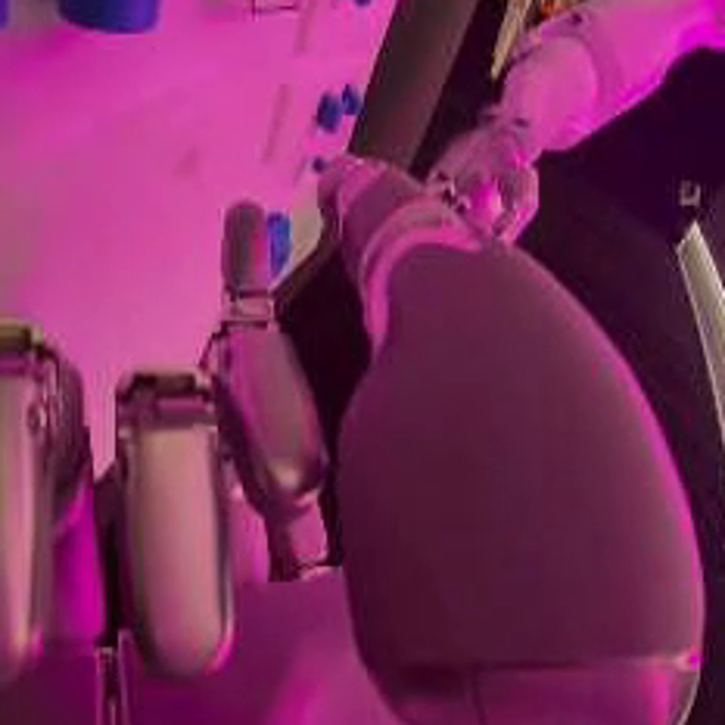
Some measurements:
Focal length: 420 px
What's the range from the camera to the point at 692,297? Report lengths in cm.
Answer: Approximately 226.8 centimeters.
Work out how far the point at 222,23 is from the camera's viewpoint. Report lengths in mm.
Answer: The point at 222,23 sits about 164 millimeters away.
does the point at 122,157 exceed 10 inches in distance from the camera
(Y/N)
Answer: N.
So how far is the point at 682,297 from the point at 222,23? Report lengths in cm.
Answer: Straight line: 288.9 centimeters.
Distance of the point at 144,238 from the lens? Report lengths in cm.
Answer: It's roughly 19.6 centimeters from the lens.
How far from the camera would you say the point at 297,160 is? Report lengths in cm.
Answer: 32.3 centimeters.
